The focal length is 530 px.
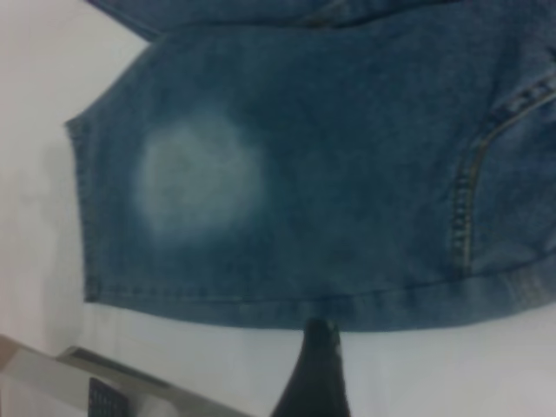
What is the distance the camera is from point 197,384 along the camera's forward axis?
0.426 metres

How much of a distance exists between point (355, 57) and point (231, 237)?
0.156 metres

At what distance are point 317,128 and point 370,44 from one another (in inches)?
2.31

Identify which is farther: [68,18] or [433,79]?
[68,18]

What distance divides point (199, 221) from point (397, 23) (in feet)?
0.678

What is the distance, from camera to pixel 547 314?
255mm

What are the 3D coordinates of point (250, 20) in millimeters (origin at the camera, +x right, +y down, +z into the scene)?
(-16, -134, 368)

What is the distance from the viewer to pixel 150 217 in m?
0.451

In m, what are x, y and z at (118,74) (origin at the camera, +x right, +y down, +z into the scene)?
(-0.140, -0.126, 0.482)

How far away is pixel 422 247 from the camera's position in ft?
0.952

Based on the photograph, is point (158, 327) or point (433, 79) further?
point (158, 327)

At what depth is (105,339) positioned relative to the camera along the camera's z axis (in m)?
0.512

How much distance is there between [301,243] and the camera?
34.7cm

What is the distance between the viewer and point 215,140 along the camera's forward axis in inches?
15.56

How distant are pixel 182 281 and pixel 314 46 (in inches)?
8.33

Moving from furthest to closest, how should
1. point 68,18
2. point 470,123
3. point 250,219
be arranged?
1. point 68,18
2. point 250,219
3. point 470,123

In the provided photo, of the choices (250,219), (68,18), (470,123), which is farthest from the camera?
(68,18)

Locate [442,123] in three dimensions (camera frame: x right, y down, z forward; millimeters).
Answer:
(89, -47, 280)

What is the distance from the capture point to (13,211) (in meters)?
0.630

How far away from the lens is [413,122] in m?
0.292

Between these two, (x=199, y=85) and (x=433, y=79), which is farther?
(x=199, y=85)

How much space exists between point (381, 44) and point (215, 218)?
175 millimetres

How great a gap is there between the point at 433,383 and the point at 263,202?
0.157 meters
